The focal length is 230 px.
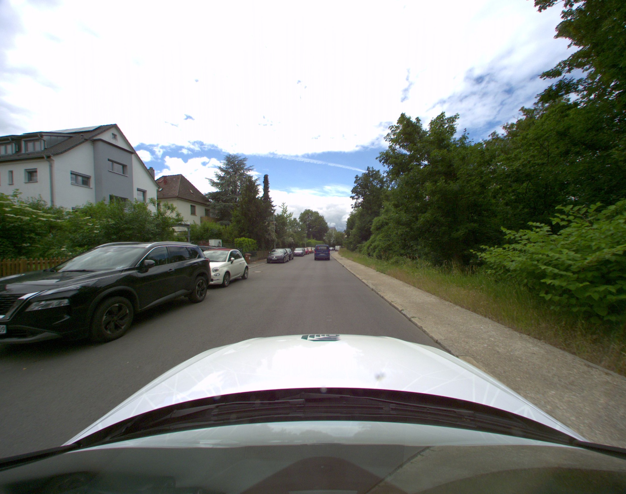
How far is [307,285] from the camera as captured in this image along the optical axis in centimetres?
960

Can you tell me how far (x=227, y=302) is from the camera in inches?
266

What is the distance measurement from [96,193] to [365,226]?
102 feet

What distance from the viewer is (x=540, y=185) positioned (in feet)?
39.4

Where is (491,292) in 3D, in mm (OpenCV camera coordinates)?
(3820, 1016, 5130)

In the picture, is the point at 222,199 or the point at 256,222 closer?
the point at 256,222

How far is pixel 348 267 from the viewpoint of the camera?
17.7 metres

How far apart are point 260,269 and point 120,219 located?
9.74 m

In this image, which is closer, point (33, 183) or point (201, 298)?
point (201, 298)

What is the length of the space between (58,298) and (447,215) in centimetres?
1541

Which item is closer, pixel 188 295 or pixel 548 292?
pixel 548 292

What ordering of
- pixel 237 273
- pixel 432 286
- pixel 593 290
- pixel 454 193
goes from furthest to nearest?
pixel 454 193, pixel 237 273, pixel 432 286, pixel 593 290

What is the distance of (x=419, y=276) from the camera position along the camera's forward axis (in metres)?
8.30

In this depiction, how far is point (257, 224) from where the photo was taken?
26910mm

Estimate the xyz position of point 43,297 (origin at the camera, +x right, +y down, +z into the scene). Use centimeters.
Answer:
(-384, 71, 328)

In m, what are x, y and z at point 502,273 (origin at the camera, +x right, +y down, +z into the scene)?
(4.09, 0.62, 5.17)

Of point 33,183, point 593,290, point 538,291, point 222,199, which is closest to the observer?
point 593,290

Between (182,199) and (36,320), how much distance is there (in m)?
33.4

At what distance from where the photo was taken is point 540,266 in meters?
3.56

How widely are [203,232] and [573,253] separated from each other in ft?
96.7

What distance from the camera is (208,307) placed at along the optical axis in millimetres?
6092

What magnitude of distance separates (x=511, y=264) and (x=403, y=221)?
982 centimetres

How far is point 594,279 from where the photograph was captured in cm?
329
